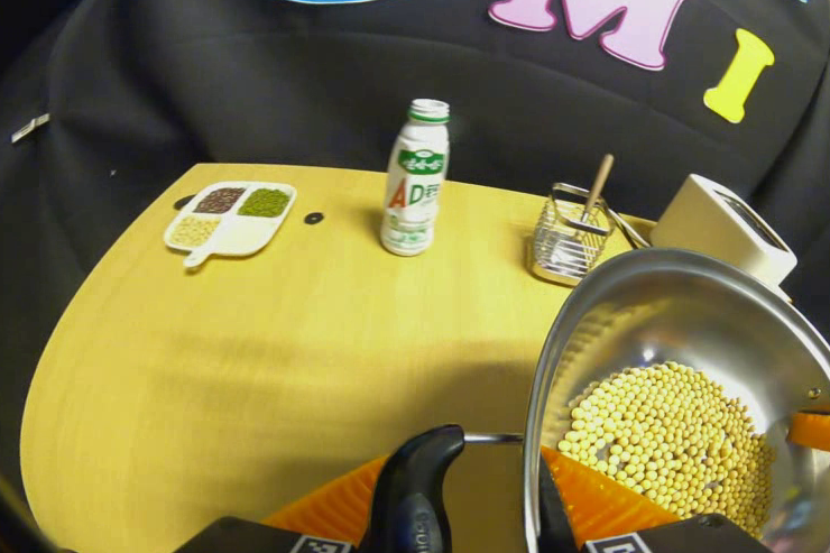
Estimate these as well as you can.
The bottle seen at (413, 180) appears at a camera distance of 348 mm.
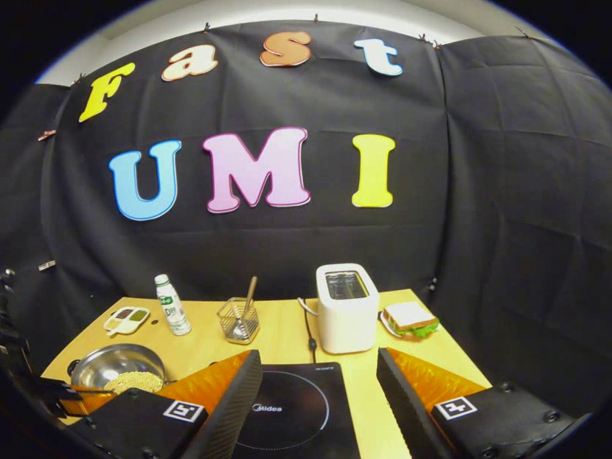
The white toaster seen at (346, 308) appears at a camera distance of 467 mm.
